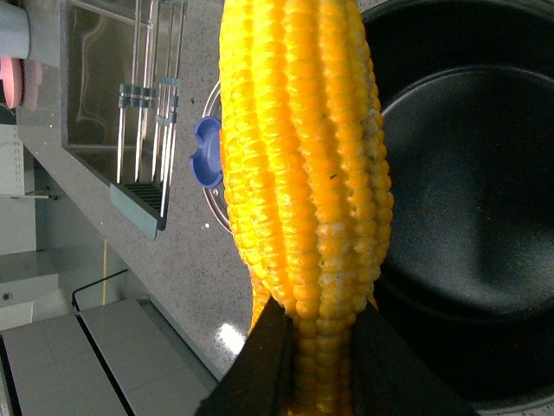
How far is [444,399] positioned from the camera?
2.25 inches

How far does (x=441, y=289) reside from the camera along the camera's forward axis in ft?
0.690

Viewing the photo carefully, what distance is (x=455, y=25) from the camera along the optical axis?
0.139 m

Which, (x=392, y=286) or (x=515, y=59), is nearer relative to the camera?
(x=515, y=59)

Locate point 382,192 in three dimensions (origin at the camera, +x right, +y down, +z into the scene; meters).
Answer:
(0.026, -0.005, 0.085)

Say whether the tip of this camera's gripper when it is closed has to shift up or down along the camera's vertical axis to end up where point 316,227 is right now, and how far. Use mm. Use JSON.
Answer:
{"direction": "up", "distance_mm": 19}

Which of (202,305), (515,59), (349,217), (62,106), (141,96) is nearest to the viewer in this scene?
(349,217)

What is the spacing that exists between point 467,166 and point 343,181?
0.150 meters

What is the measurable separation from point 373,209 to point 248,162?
32mm

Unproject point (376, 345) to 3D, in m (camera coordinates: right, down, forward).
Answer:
(0.020, 0.027, 0.071)

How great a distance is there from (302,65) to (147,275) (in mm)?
557

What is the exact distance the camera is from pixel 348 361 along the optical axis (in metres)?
0.082

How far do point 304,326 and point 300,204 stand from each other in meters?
0.028

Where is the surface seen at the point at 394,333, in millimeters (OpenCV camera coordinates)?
(25, 26, 74)

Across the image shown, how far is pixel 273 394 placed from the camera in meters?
0.063

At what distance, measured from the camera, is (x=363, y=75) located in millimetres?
84

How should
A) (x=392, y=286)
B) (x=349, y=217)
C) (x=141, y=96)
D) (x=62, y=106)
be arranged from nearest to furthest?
(x=349, y=217)
(x=392, y=286)
(x=141, y=96)
(x=62, y=106)

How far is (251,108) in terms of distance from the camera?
8.2 cm

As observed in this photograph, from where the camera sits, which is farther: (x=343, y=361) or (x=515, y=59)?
(x=515, y=59)

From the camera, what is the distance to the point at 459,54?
6.73 inches

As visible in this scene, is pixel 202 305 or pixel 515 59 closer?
pixel 515 59

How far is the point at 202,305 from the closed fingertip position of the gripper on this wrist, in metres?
0.366

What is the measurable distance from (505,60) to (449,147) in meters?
0.051

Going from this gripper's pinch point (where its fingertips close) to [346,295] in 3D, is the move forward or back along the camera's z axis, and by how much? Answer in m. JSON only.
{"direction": "back", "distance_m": 0.021}

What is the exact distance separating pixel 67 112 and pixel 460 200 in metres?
0.987

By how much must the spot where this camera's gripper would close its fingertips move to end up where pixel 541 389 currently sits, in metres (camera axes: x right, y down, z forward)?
(0.086, 0.041, 0.022)

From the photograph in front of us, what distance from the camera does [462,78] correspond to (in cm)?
18.6
